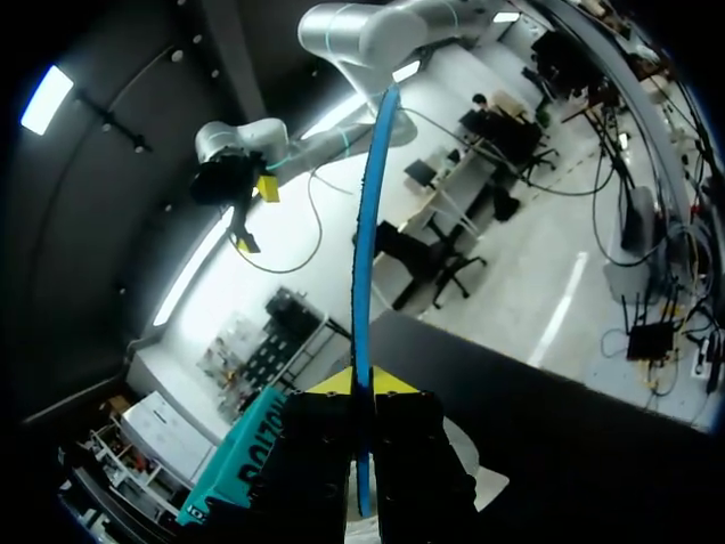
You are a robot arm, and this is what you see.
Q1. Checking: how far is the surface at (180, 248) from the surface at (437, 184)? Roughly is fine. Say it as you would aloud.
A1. Three hundred sixty-four centimetres.

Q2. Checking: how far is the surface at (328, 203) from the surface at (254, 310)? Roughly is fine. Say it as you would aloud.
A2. One hundred seventy-seven centimetres.

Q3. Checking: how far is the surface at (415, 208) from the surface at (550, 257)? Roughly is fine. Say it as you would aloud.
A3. Two hundred sixteen centimetres.

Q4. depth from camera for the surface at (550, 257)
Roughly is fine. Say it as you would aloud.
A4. One hundred twenty-nine centimetres.

